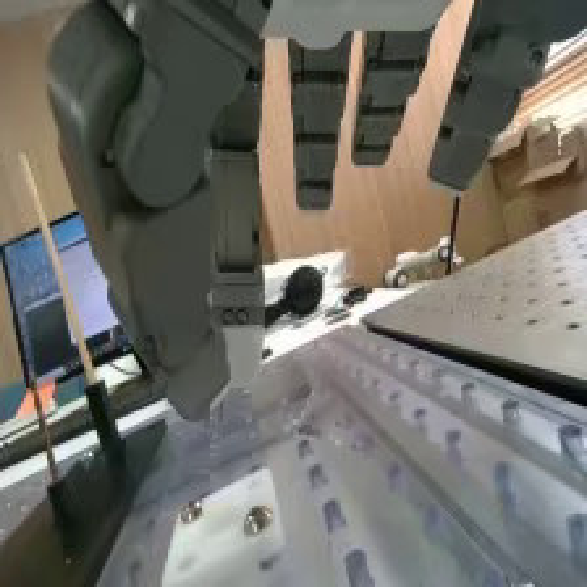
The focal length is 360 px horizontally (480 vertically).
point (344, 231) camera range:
106.6 in
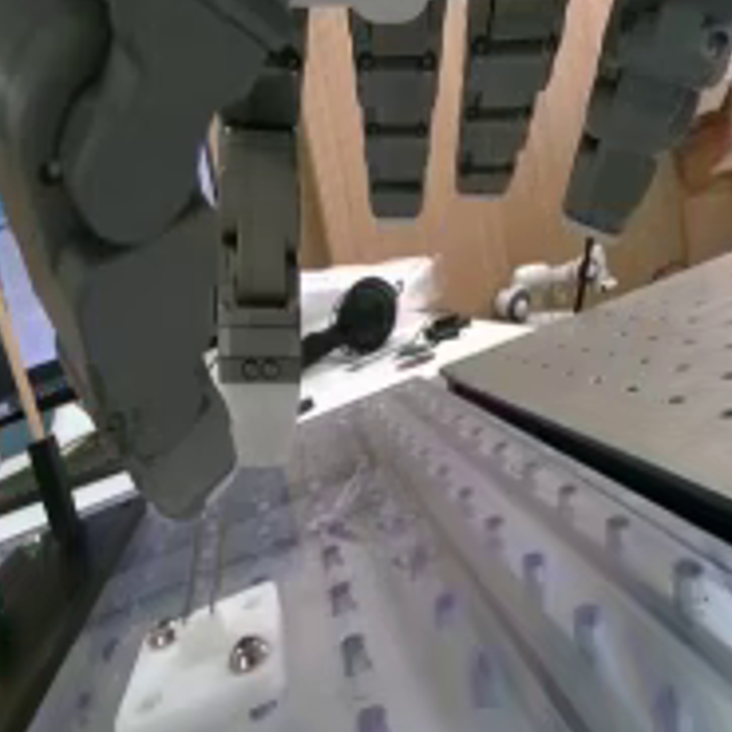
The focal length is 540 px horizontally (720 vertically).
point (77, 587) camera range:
8.1 in
